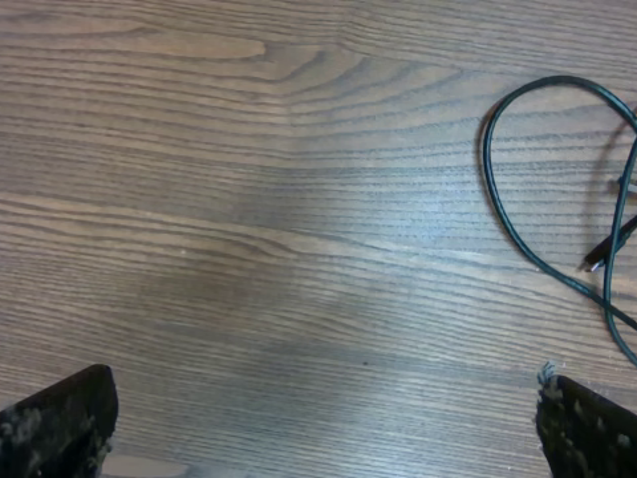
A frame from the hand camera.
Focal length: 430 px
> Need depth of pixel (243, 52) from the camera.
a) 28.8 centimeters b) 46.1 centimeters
a) 28.8 centimeters
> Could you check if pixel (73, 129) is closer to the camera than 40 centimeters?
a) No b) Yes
b) Yes
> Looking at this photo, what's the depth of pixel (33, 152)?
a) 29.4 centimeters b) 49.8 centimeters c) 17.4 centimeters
a) 29.4 centimeters
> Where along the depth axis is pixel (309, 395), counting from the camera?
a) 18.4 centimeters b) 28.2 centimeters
b) 28.2 centimeters
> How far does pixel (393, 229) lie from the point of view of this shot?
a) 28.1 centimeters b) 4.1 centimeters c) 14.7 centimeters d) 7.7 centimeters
a) 28.1 centimeters
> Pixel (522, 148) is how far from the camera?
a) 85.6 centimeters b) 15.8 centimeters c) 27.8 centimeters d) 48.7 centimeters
c) 27.8 centimeters
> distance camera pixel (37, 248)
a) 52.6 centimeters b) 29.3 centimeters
b) 29.3 centimeters
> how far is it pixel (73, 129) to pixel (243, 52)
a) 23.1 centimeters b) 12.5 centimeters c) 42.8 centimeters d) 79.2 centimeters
b) 12.5 centimeters
